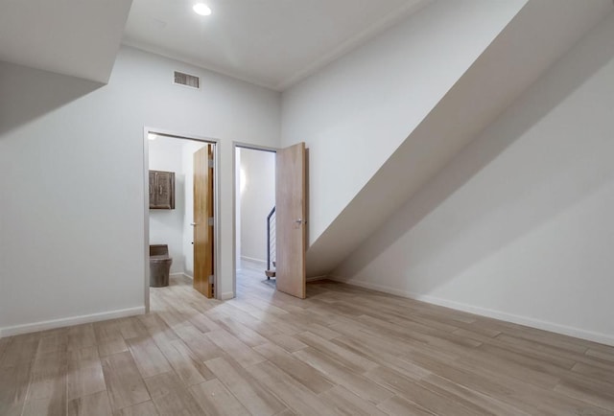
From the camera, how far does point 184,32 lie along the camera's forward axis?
320cm

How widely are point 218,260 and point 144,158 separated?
4.94 feet

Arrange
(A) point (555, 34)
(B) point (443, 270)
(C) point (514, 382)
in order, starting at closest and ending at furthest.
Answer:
(C) point (514, 382) < (A) point (555, 34) < (B) point (443, 270)

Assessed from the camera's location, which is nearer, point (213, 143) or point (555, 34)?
point (555, 34)

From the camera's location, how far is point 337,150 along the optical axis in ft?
12.5

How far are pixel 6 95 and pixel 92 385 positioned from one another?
268 cm

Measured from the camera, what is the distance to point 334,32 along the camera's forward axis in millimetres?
3268

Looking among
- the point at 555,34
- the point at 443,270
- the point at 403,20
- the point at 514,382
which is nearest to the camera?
the point at 514,382

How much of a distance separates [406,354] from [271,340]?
1.13 meters

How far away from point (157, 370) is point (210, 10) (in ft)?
10.0

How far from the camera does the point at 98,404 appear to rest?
182 centimetres

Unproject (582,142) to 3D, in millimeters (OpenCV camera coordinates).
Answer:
(2388, -569, 2693)

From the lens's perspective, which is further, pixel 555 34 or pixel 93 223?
pixel 93 223

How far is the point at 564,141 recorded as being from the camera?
279 centimetres

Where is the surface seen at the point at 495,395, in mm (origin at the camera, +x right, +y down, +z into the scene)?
(1145, 1139, 1890)

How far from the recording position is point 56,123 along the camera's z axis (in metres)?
3.03

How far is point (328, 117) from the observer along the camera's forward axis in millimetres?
3924

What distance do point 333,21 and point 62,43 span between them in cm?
236

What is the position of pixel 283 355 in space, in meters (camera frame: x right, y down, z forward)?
(-0.18, 1.16, 2.45)

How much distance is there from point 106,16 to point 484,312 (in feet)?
13.9

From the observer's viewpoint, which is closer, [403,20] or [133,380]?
[133,380]

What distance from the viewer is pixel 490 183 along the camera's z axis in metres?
3.26

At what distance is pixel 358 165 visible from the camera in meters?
3.51
